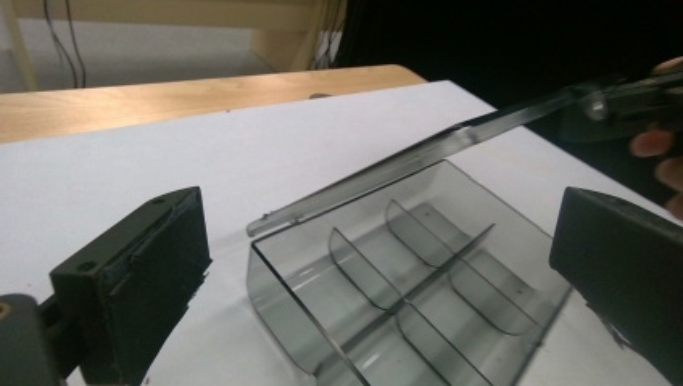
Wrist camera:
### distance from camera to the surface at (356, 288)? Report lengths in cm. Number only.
22.1

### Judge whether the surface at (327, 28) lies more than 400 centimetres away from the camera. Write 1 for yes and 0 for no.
0

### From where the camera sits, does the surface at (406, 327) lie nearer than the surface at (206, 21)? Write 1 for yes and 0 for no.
1

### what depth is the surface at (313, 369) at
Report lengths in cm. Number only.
16.2

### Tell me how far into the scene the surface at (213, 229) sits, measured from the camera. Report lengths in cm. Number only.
22.5

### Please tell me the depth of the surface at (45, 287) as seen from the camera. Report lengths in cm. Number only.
17.1

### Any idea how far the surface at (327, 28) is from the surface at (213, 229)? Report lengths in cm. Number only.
175.3

